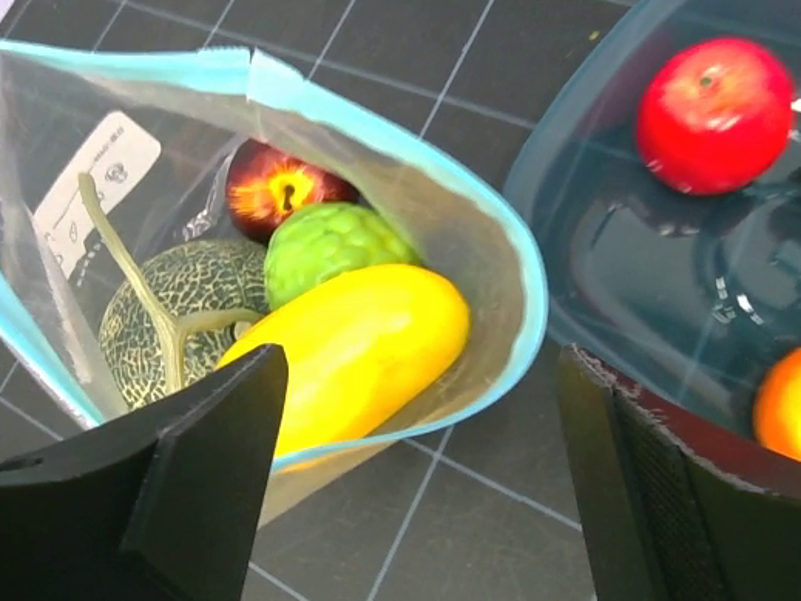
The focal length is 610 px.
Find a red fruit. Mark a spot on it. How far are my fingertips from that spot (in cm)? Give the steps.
Where the fingertips would meet: at (418, 362), depth ≈ 14.9 cm
Red fruit: at (713, 119), depth ≈ 30.0 cm
Ahead = object depth − fingertip depth = 30.0 − 14.9 = 15.1 cm
Right of the fingertips ≈ 14.5 cm
Down from the fingertips ≈ -10.3 cm
Distance = √(ahead² + right² + down²) = √(15.1² + 14.5² + (-10.3)²) = 23.3 cm
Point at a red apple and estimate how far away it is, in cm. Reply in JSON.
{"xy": [267, 183], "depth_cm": 30.7}
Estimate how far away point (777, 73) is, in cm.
29.8
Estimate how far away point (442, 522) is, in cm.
34.3
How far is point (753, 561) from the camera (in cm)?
6.0
